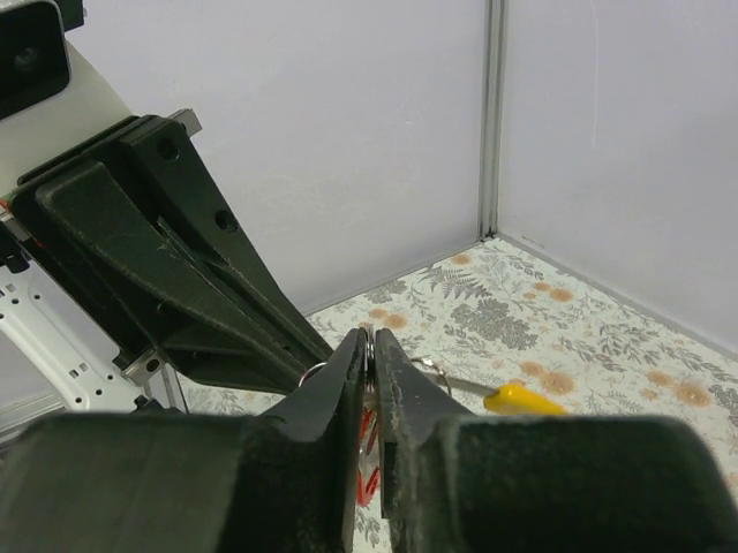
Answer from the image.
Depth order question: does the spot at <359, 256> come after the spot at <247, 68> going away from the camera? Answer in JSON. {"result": true}
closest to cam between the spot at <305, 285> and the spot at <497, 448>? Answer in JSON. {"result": "spot at <497, 448>"}
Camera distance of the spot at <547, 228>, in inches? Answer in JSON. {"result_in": 35.8}
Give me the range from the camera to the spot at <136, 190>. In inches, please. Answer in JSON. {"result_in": 6.3}
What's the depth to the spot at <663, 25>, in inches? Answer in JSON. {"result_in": 23.6}
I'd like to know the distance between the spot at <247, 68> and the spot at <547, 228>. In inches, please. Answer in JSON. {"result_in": 24.7}
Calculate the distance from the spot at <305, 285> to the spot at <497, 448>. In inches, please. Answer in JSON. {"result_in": 33.9}
